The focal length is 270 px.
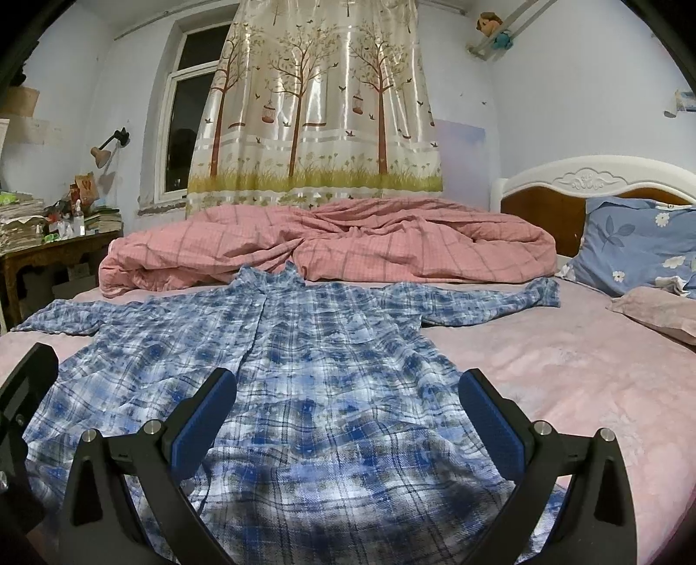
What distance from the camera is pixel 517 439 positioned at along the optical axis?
0.061 meters

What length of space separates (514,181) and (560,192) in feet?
1.252

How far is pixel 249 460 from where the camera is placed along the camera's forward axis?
0.154 m

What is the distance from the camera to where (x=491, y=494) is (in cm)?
11.8

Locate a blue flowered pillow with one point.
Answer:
(639,244)

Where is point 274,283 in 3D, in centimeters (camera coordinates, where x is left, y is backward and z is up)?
(19.0, -68.2, 2.6)

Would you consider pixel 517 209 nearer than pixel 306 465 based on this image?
No

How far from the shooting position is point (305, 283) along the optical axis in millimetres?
762

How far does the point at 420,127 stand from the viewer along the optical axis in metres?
1.236

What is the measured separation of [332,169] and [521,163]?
1.110m

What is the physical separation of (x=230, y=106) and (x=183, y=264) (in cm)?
98.1

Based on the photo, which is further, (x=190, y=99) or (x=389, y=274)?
(x=190, y=99)

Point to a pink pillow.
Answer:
(656, 309)

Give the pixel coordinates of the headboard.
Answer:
(597, 183)

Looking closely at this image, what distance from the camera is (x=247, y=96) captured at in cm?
101.0

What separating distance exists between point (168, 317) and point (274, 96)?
4.424ft

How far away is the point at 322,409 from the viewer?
0.238m

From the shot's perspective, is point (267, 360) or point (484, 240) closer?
point (267, 360)

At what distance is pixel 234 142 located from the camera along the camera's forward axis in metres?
1.062

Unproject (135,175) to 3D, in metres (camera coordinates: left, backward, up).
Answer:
(1.322, -1.155, 0.737)

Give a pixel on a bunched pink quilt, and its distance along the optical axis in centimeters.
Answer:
[331, 248], 77.4 centimeters
